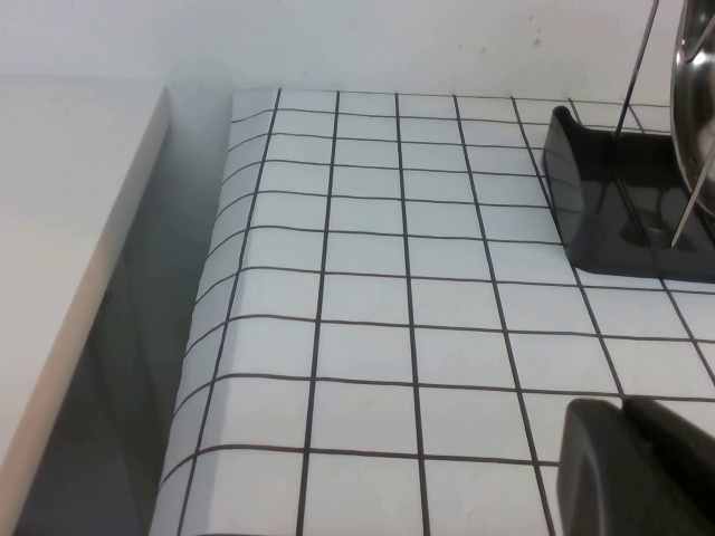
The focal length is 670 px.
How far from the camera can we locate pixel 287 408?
315mm

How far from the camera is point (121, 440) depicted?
0.658m

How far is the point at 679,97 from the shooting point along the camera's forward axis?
43.2 cm

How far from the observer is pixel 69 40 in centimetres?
55.2

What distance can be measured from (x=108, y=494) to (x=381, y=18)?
0.525m

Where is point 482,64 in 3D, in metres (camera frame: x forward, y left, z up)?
(0.580, -0.110, 0.183)

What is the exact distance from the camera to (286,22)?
0.551 meters

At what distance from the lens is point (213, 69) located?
1.876 feet

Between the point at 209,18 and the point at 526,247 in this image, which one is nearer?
the point at 526,247

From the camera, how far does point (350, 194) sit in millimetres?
460

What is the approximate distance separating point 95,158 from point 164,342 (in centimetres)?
33.2

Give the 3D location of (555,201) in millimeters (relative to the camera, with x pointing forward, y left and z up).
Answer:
(458, -137, 51)

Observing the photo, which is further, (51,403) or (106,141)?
(106,141)

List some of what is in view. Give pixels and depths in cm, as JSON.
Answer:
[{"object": "white counter", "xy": [66, 223], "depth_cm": 41.9}]

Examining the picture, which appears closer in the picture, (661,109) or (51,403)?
(51,403)

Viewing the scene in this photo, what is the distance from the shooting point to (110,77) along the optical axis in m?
0.573

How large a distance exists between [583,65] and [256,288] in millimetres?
375

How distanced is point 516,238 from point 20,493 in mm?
306
